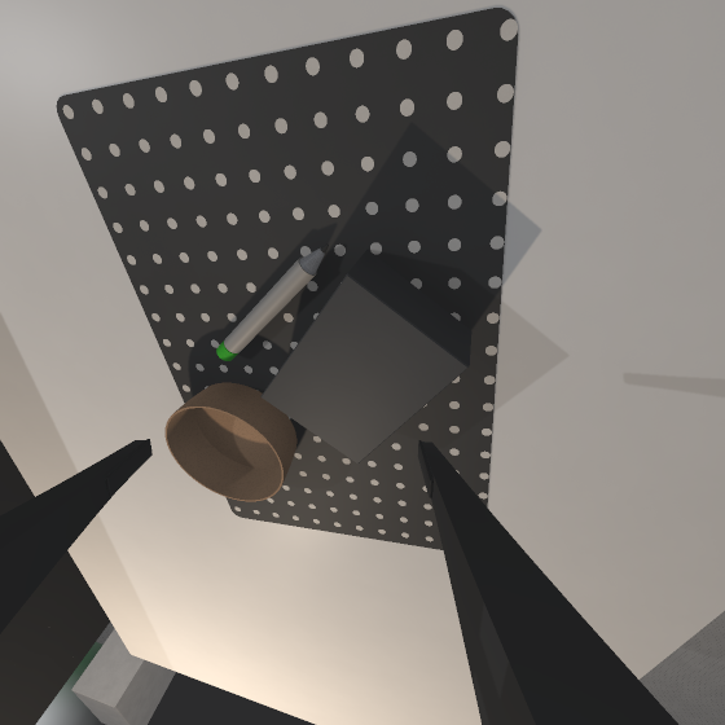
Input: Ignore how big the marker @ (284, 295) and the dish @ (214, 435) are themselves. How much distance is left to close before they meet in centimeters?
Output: About 3.0 centimeters.
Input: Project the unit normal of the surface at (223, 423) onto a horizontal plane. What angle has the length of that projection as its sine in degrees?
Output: About 0°.
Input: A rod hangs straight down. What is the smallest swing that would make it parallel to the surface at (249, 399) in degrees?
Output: About 7°.
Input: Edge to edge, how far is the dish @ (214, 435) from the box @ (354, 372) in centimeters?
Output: About 4.2 centimeters.
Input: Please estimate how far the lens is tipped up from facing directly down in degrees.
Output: About 36°.
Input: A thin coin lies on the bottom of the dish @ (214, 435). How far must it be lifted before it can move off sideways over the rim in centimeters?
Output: About 3.7 centimeters.
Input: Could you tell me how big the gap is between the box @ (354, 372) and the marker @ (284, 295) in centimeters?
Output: About 1.8 centimeters.
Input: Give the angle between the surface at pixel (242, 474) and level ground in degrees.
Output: About 82°.
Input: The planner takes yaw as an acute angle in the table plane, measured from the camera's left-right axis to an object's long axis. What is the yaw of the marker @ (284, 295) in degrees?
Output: About 46°.
